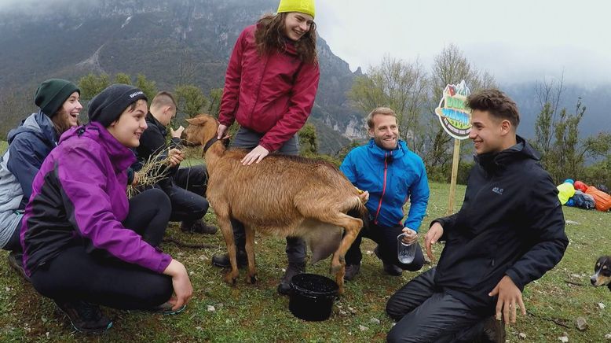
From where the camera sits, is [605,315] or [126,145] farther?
[605,315]

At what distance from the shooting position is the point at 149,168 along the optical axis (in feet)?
15.9

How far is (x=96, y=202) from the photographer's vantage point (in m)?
2.53

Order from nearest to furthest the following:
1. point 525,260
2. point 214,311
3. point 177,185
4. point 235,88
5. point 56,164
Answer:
point 56,164
point 525,260
point 214,311
point 235,88
point 177,185

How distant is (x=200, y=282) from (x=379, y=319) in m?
2.15

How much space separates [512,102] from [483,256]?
1.53m

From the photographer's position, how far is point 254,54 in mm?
4453

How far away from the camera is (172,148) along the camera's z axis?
17.9 ft

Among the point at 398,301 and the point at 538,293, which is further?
the point at 538,293

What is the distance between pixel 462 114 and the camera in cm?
1034

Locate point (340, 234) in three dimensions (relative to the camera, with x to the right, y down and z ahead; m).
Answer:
(0.40, 0.72, 4.42)

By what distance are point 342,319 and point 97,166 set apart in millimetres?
2965

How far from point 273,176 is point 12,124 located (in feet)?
160

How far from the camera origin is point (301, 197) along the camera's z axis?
167 inches

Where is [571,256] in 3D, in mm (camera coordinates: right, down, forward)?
(5859, 1861, 8430)

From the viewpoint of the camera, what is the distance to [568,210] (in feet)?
54.8

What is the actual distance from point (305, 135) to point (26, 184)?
68.8 feet

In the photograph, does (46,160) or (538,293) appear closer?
(46,160)

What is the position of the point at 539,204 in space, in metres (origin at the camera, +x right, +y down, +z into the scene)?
(2.09, 0.30, 3.42)

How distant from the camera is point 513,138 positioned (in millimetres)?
3793

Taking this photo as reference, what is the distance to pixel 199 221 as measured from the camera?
252 inches

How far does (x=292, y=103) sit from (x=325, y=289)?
7.18ft

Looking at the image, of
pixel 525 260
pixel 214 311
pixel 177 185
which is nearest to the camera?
pixel 525 260
